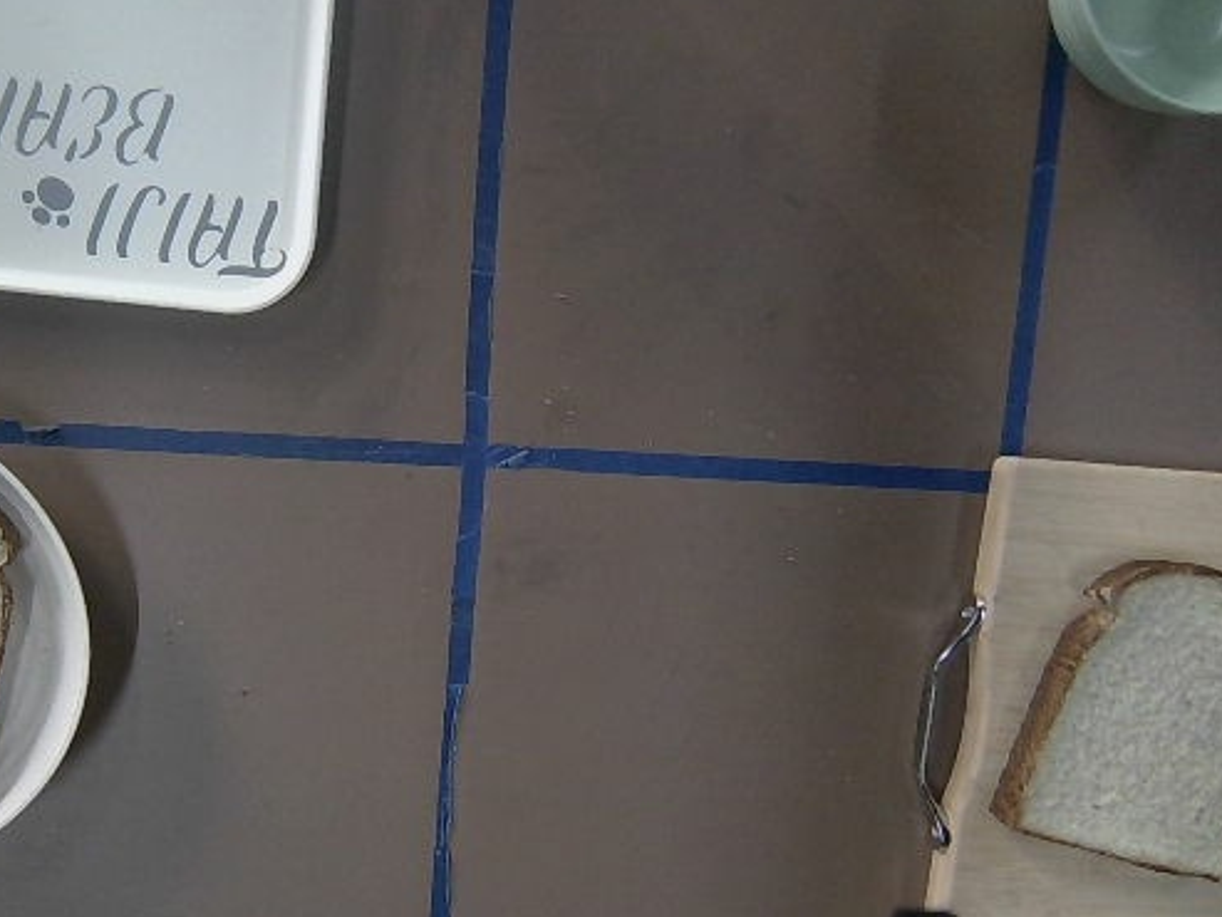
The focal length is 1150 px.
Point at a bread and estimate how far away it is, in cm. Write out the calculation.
Location: (1121, 759)
Edge pixels: (1105, 850), (1177, 564)
Size in pixels = √((1177 - 1105)² + (850 - 564)²) = 295 px
Physical size ≈ 13.1 cm
Depth = focal length × physical size / size in pixels = 1150 × 13.1 / 295 = 51.1 cm
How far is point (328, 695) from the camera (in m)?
0.499
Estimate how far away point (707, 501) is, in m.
0.496
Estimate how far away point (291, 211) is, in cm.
46.6
